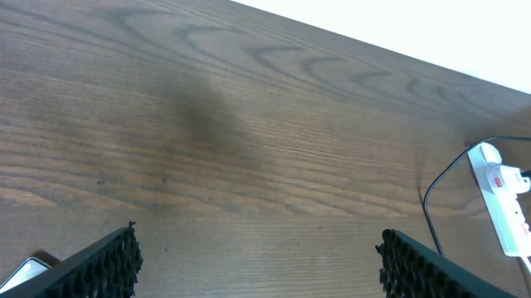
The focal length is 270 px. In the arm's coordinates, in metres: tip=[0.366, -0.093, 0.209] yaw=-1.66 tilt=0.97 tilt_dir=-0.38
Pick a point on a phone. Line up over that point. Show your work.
Phone: pixel (34, 266)
Going straight down, the gripper lands at: (185, 266)
Gap right in the picture ≈ -0.123 m
Gap up in the picture ≈ -0.004 m
Picture right, in the arm's axes = (cos(yaw), sin(yaw)) = (cos(-1.66), sin(-1.66)) = (-0.089, -0.996)
Picture up, in the arm's axes = (-sin(yaw), cos(yaw)) = (0.996, -0.089)
Move = gap right · picture right + gap up · picture up = -0.123 · (-0.089, -0.996) + (-0.004) · (0.996, -0.089) = (0.007, 0.123) m
Goal = tip + move = (0.366, -0.093) + (0.007, 0.123) = (0.373, 0.030) m
Distance to move = √(0.007² + 0.123²) = 0.123 m
Lined up to begin with (within 0.02 m)? 0.123 ≥ 0.02, so no
